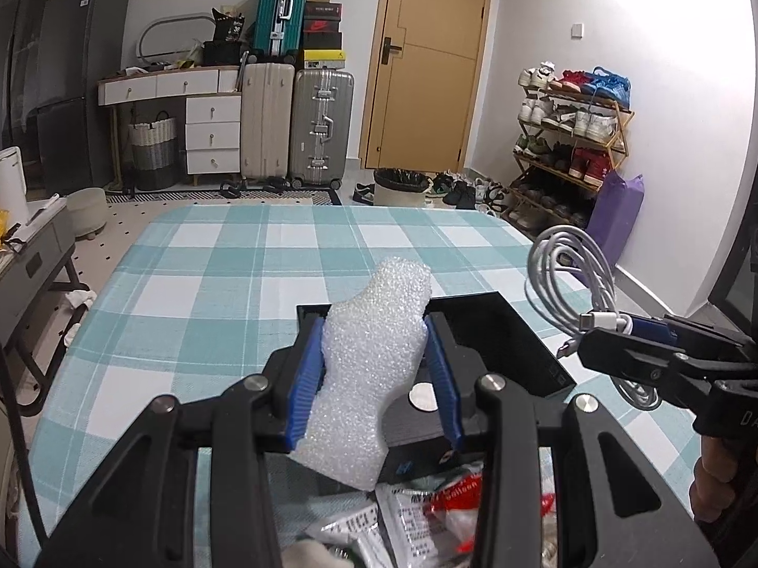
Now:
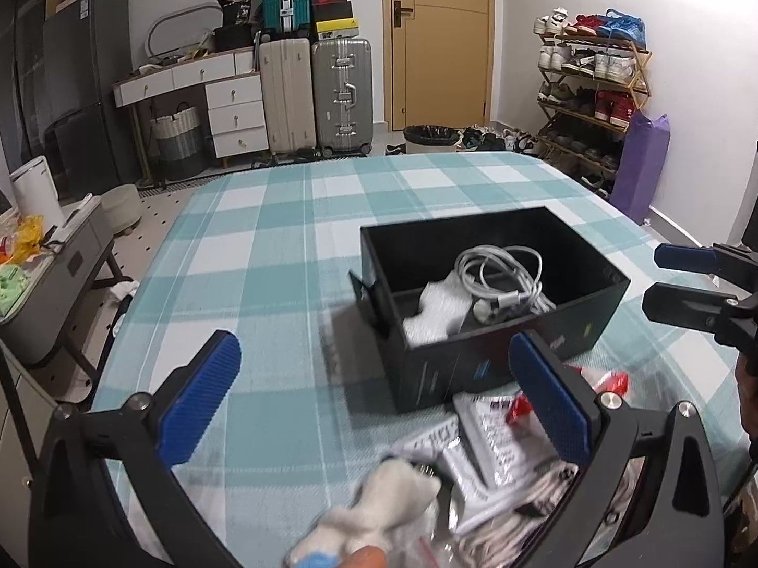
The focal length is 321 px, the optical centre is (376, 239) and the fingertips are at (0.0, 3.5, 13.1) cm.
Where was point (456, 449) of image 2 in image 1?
[373, 534]
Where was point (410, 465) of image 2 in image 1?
[325, 547]
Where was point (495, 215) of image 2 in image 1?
[445, 302]
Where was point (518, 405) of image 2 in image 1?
[438, 500]
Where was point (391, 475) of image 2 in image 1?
[305, 556]
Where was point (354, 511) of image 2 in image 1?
out of view
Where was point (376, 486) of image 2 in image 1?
[290, 564]
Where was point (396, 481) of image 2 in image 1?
[309, 562]
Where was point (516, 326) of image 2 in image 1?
[440, 438]
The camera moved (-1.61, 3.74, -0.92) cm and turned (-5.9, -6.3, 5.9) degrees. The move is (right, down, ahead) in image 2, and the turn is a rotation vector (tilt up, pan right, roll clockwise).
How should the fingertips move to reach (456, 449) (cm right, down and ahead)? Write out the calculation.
Match in image 1: (373, 534)
Lens distortion: too large to triangulate
Depth ≈ 14.7 cm
Right of the camera ≈ 4.5 cm
Down from the camera ≈ 11.8 cm
Offset = (right, down, depth) − fingertips = (4.5, 11.8, 14.7) − (0.0, 3.5, 13.1) = (4.5, 8.3, 1.6) cm
Between the fingers? no
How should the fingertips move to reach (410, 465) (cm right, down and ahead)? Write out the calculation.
Match in image 1: (325, 547)
Lens distortion: too large to triangulate
Depth ≈ 14.4 cm
Right of the camera ≈ 1.9 cm
Down from the camera ≈ 12.4 cm
Offset = (right, down, depth) − fingertips = (1.9, 12.4, 14.4) − (0.0, 3.5, 13.1) = (1.9, 8.9, 1.3) cm
Between the fingers? no
